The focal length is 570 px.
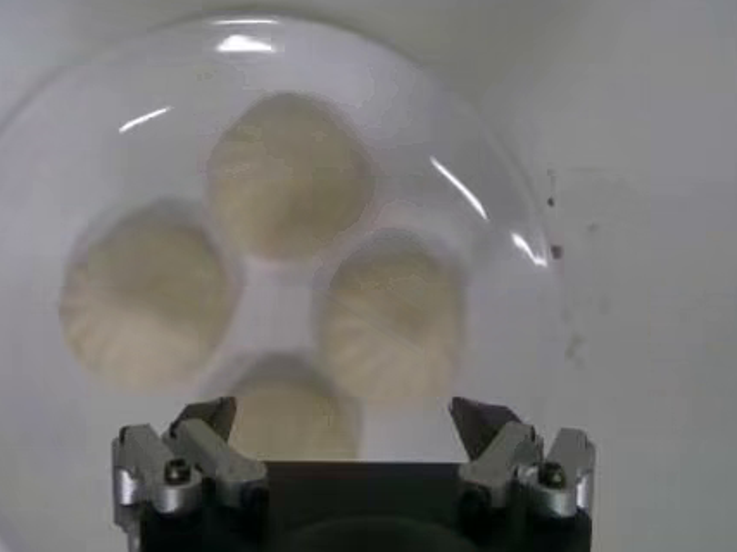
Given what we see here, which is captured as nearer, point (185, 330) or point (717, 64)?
point (185, 330)

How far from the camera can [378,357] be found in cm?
29.5

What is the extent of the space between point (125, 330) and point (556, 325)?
0.226 meters

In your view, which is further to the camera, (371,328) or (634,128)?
(634,128)

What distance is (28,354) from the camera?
25.6 cm

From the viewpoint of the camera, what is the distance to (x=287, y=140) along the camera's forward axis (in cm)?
28.9

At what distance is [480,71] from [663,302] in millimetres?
168

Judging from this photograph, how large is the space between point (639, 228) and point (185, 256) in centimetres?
25.5

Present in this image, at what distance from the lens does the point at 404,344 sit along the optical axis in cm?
29.9

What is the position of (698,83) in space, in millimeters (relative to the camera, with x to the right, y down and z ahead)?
(197, -116, 356)

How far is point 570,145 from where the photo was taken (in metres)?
0.332

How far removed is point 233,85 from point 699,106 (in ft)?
0.906

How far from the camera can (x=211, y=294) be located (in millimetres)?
278

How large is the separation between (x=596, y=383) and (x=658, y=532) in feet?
0.290

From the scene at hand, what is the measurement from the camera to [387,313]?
29.9 centimetres

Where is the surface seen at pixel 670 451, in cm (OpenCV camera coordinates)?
(16.7, 9.8, 33.0)

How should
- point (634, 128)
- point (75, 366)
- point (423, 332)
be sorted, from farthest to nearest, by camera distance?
point (634, 128)
point (423, 332)
point (75, 366)

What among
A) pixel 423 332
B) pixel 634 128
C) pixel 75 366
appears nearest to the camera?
pixel 75 366

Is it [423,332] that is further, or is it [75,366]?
[423,332]

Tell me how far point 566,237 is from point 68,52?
28.4 centimetres

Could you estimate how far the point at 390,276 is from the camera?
0.986 ft

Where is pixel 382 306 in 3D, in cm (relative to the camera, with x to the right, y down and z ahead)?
(0.6, 1.6, 29.8)

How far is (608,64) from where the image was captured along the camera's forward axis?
0.343 metres
